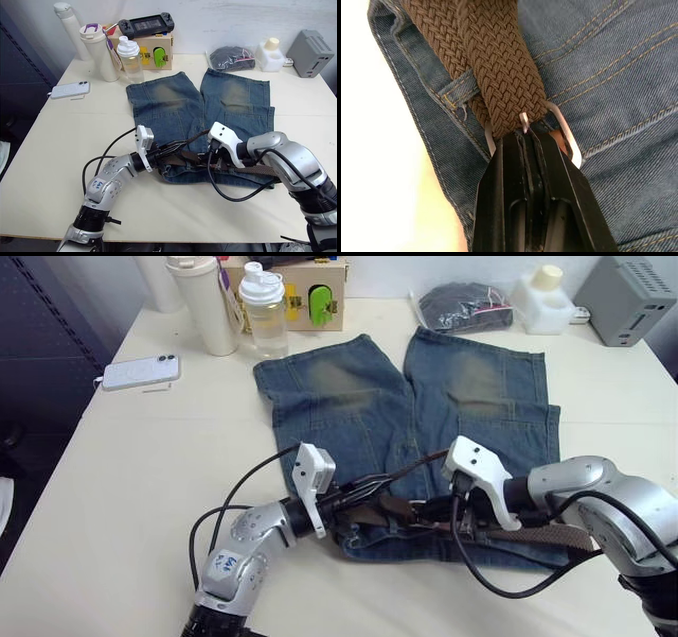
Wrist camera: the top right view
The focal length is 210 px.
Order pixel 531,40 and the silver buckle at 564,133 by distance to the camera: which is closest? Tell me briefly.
The silver buckle at 564,133, I think.
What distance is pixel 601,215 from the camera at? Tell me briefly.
5.5 cm from the camera.
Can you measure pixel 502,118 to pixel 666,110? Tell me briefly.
8.6 cm or so.
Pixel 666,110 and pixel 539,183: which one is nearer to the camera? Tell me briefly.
Looks like pixel 539,183.
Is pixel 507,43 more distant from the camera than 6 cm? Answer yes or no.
yes
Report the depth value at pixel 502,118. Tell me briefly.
Approximately 9.1 cm.
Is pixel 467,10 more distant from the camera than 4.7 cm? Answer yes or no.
yes
